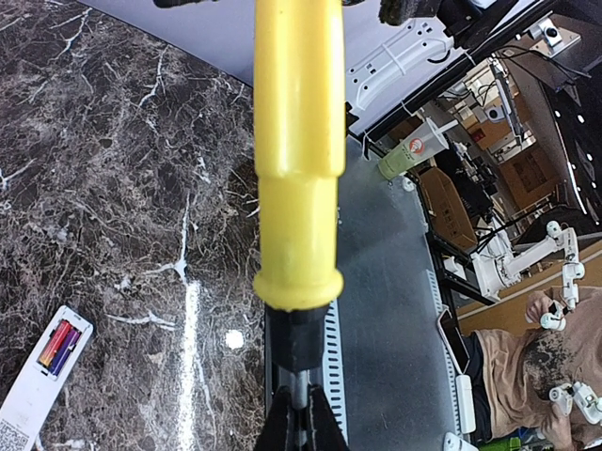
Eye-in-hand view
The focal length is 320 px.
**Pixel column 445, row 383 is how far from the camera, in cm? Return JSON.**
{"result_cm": 56.1}

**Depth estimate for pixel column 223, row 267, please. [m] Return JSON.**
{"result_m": 0.372}

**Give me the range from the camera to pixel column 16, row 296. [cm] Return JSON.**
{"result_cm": 20.6}

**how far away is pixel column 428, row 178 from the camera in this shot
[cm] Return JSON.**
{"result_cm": 217.0}

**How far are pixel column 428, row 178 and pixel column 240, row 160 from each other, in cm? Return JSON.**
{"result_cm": 200.7}

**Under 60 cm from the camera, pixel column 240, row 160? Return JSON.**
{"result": true}

